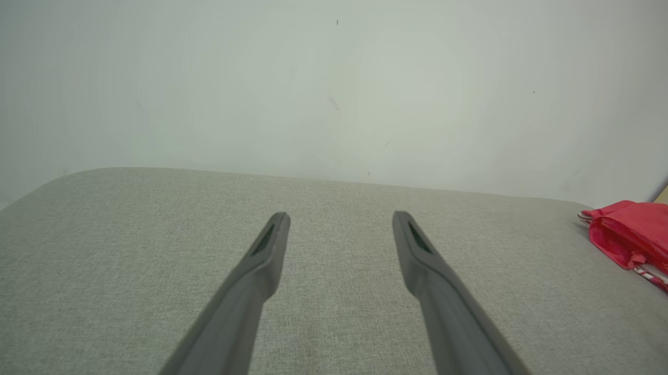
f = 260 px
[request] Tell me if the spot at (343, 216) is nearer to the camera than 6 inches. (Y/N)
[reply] N.
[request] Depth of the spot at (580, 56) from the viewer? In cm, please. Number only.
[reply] 66.8
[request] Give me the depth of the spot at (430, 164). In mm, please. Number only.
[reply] 744
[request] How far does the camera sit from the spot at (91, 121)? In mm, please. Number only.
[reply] 565
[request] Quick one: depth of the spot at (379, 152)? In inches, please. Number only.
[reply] 27.6
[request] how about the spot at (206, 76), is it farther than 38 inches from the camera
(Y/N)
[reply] N.
